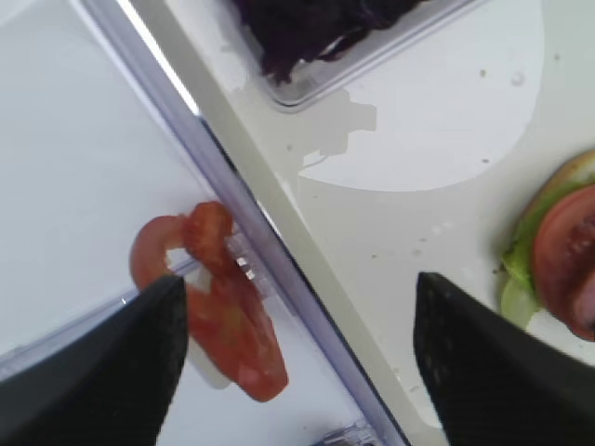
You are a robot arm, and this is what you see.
tip-to-dark purple crinkled cabbage at x=294, y=32 offset (centimeters; positive means right and down and forward):
[+0, -7, +6]
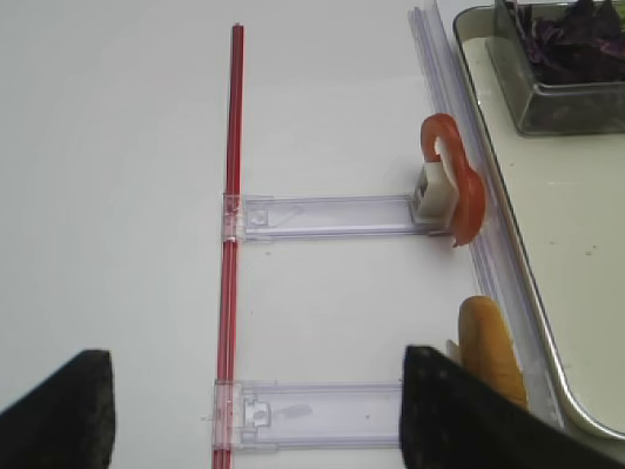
tip-to-dark purple crinkled cabbage at x=577, y=47 offset (centimeters; count right and down and forward as positive):
[+25, -6, +36]
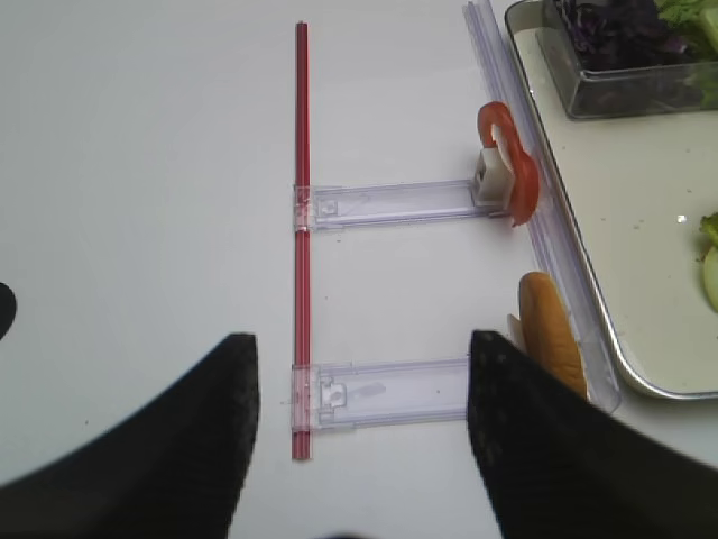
tip-to-dark purple crinkled cabbage at x=617, y=34 offset (centimeters; count right and down and forward as positive):
[+21, -6, +38]
